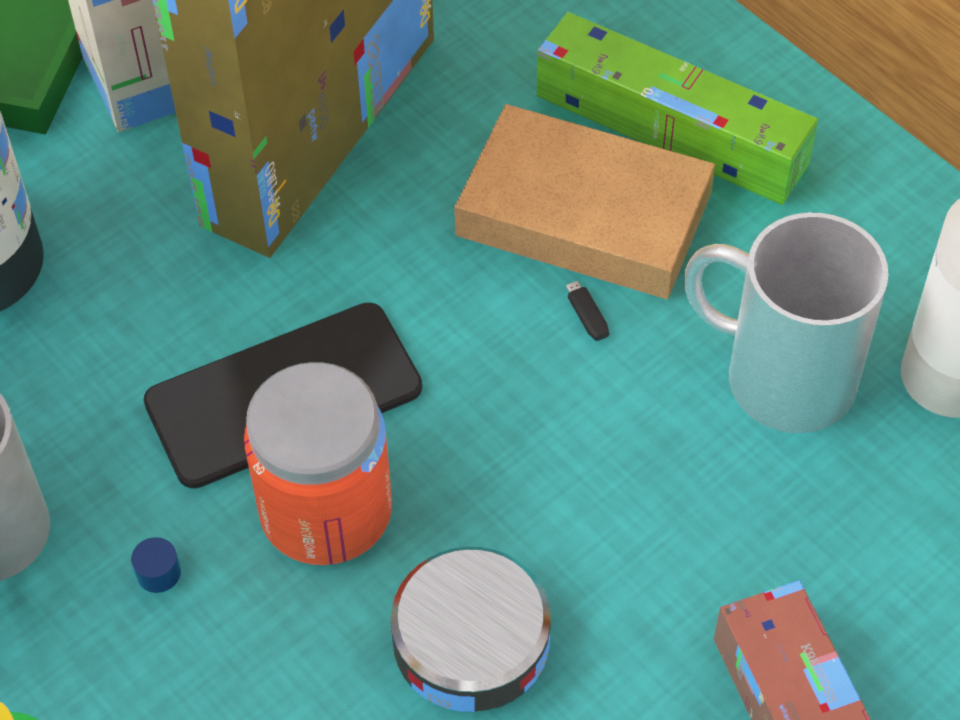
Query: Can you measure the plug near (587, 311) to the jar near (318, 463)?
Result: 23.8 centimetres
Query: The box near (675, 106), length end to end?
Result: 18.5 centimetres
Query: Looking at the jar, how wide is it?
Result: 7.3 centimetres
